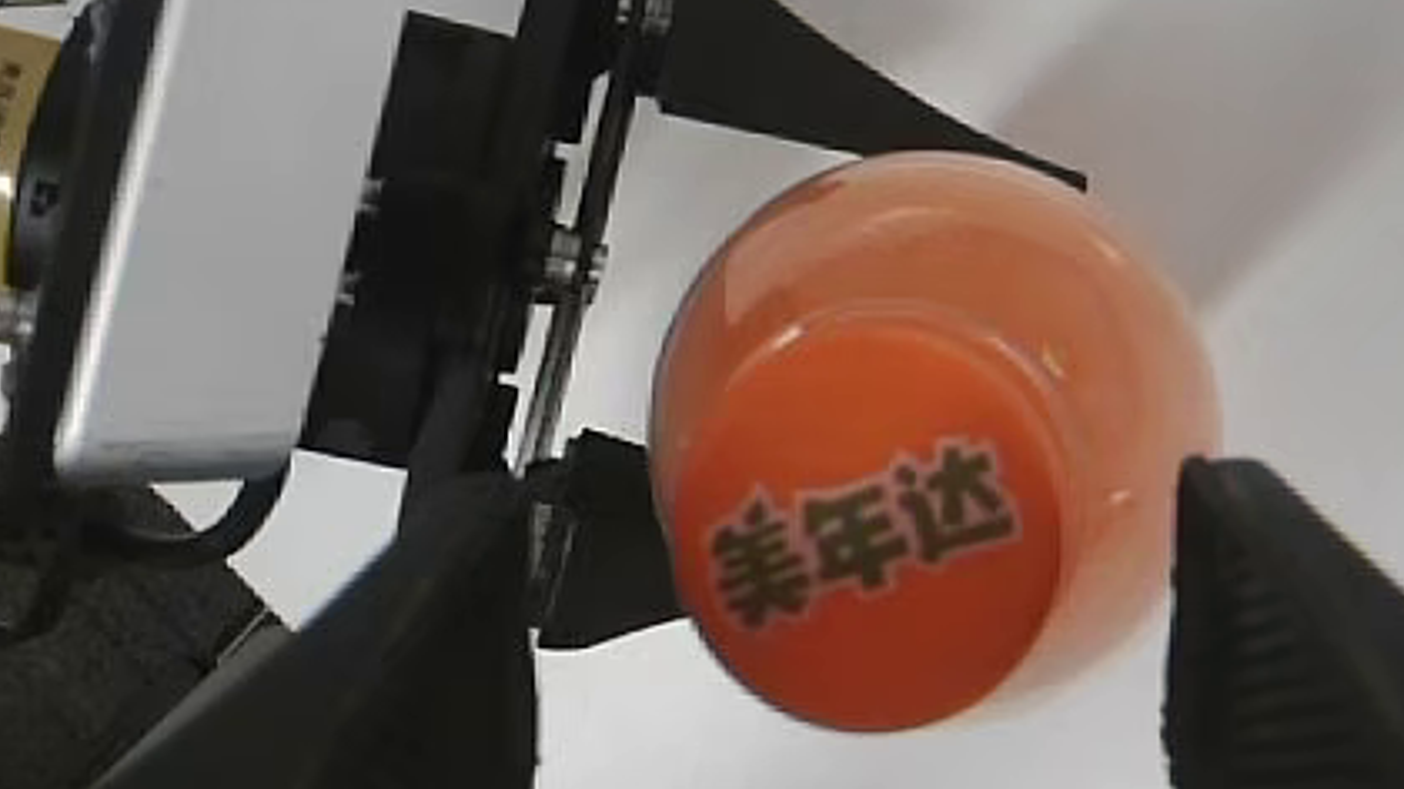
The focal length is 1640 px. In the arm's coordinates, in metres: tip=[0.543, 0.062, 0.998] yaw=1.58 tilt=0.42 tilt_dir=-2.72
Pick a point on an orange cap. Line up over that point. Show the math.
Orange cap: pixel (867, 509)
Going straight down, the gripper lands at: (854, 593)
Error right in the image ≈ 0.001 m
Error up in the image ≈ 0.007 m
Image right, in the arm's axes = (cos(yaw), sin(yaw)) = (cos(1.58), sin(1.58)) = (-0.009, 1.000)
Image up, in the arm's axes = (-sin(yaw), cos(yaw)) = (-1.000, -0.009)
Move = error right * image right + error up * image up = 0.001 * (-0.009, 1.000) + 0.007 * (-1.000, -0.009) = (-0.007, 0.001) m
Goal = tip + move = (0.543, 0.062) + (-0.007, 0.001) = (0.536, 0.063) m
Distance to move = sqrt((-0.007)^2 + 0.001^2) = 0.007 m
Already lined up (within 0.02 m)? 0.007 < 0.02, so yes
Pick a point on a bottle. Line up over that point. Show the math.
Bottle: pixel (934, 386)
Going straight down, the gripper lands at: (854, 593)
Error right in the image ≈ 0.006 m
Error up in the image ≈ 0.015 m
Image right, in the arm's axes = (cos(yaw), sin(yaw)) = (cos(1.58), sin(1.58)) = (-0.009, 1.000)
Image up, in the arm's axes = (-sin(yaw), cos(yaw)) = (-1.000, -0.009)
Move = error right * image right + error up * image up = 0.006 * (-0.009, 1.000) + 0.015 * (-1.000, -0.009) = (-0.015, 0.006) m
Goal = tip + move = (0.543, 0.062) + (-0.015, 0.006) = (0.528, 0.068) m
Distance to move = sqrt((-0.015)^2 + 0.006^2) = 0.016 m
Already lined up (within 0.02 m)? 0.016 < 0.02, so yes
